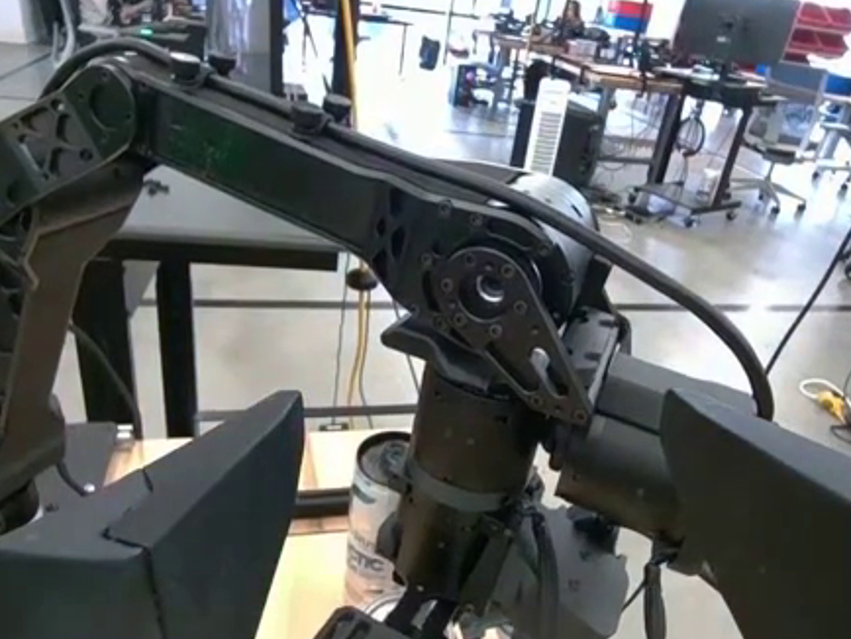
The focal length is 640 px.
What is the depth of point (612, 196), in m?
4.812
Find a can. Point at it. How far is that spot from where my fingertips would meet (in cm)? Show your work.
Where the fingertips would meet: pixel (495, 413), depth: about 10.9 cm
Can: pixel (381, 453), depth: about 43.6 cm
Forward = object depth - fingertip depth = 43.6 - 10.9 = 32.7 cm
Right of the fingertips: about -4.6 cm
Down from the fingertips: about 8.4 cm
Straight-line distance = sqrt(forward^2 + right^2 + down^2) = sqrt(32.7^2 + (-4.6)^2 + 8.4^2) = 34.1 cm
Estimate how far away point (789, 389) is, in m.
2.646
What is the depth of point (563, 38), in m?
4.507
